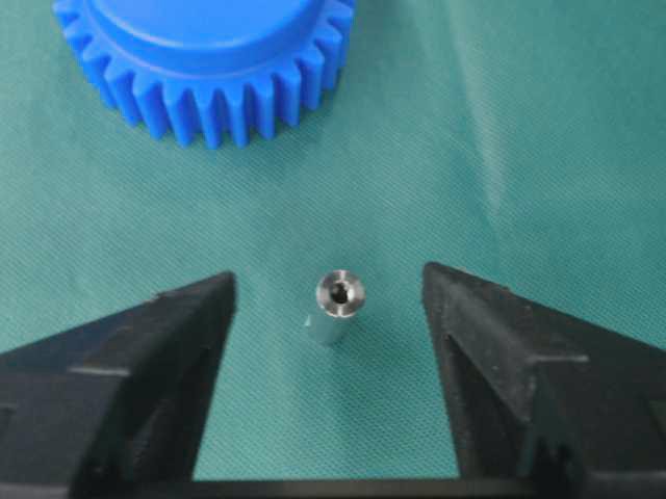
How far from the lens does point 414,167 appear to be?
20.6 cm

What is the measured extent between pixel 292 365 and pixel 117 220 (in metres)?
0.065

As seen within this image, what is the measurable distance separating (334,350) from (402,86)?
0.287 ft

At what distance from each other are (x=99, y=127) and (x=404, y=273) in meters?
0.100

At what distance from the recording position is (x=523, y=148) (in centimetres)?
20.8

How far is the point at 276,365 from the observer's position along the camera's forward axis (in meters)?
0.183

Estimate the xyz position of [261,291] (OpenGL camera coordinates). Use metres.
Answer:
(-0.019, -0.009, -0.189)

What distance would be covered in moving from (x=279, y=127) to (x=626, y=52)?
117 millimetres

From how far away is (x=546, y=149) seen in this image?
209mm

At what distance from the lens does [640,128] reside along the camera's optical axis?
21.3cm

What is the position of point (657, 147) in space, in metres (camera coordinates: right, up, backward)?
(0.103, 0.035, -0.211)

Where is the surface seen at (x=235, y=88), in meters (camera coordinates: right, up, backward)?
(-0.024, 0.045, -0.178)

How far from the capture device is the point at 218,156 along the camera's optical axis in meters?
0.201

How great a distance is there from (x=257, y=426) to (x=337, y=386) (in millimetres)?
24

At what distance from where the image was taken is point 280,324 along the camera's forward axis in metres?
0.186

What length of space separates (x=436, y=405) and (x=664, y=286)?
0.252 ft

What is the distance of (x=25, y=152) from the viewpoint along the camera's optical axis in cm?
19.6

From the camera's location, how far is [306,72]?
0.186m
